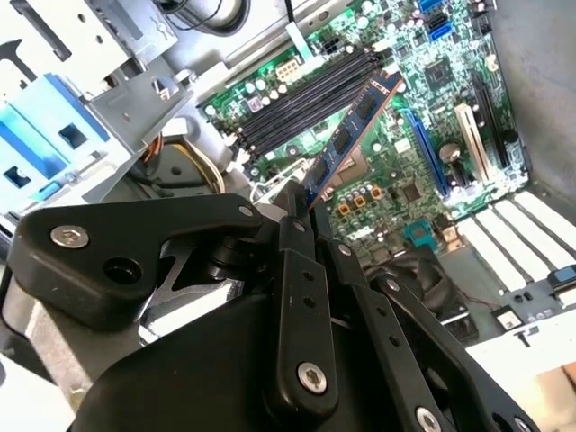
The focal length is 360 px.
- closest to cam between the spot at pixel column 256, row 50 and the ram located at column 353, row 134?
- The ram located at column 353, row 134
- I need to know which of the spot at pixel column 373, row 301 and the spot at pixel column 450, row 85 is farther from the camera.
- The spot at pixel column 450, row 85
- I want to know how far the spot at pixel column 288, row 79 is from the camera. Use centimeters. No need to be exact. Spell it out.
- Thirty-one centimetres
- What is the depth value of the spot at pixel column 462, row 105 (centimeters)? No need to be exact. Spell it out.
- Thirty-two centimetres
